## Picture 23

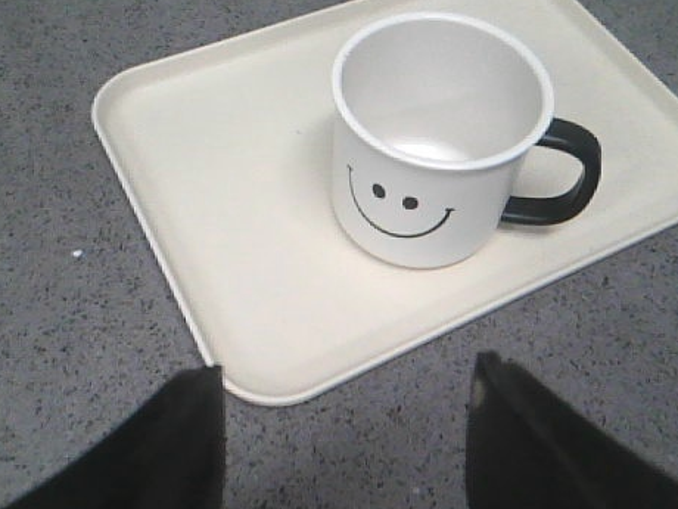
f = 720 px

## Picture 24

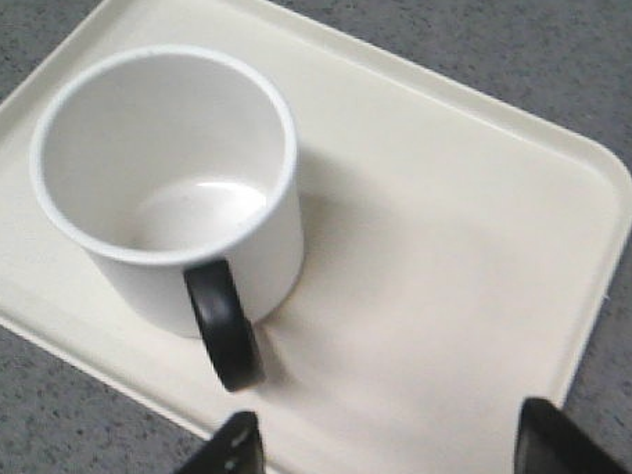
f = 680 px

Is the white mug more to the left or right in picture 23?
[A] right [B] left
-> A
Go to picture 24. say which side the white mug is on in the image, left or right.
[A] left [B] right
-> A
